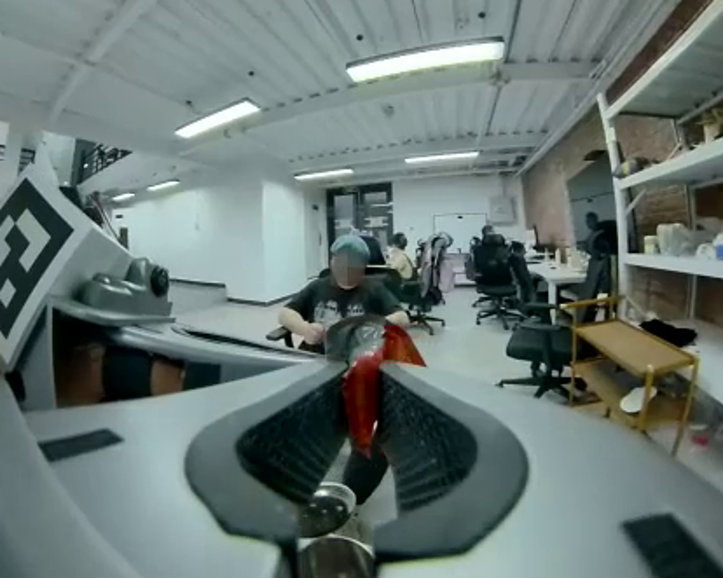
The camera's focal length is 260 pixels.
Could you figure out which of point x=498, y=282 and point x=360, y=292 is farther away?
point x=498, y=282
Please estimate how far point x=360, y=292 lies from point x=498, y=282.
approximately 2.78m
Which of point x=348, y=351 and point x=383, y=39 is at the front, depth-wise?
point x=348, y=351
